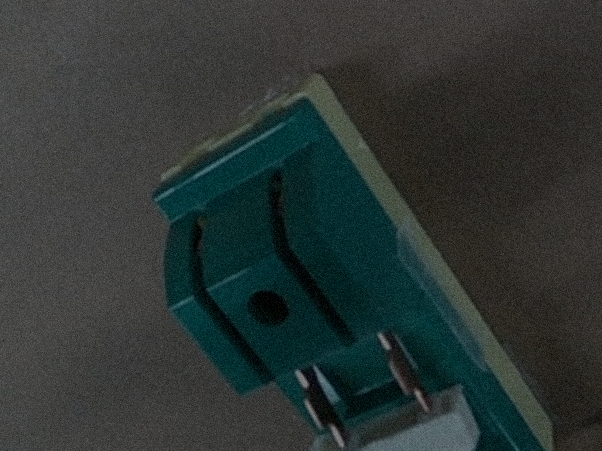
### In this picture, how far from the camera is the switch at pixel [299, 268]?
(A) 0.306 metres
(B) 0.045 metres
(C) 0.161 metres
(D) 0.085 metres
(C) 0.161 metres

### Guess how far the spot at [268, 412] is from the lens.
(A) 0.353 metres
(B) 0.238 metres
(B) 0.238 metres

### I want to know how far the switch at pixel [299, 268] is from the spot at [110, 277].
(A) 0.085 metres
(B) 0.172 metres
(A) 0.085 metres

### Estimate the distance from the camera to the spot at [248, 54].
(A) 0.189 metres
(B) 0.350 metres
(A) 0.189 metres

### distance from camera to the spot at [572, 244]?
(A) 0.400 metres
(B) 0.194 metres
(B) 0.194 metres

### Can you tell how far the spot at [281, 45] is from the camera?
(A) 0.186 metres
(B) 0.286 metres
(A) 0.186 metres

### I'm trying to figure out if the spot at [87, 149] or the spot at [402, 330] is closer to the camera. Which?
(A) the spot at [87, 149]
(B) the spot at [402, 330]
(B) the spot at [402, 330]

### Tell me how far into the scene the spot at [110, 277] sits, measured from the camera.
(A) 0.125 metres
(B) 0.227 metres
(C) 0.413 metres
(B) 0.227 metres

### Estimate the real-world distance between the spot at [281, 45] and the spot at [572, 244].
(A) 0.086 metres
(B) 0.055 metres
(A) 0.086 metres

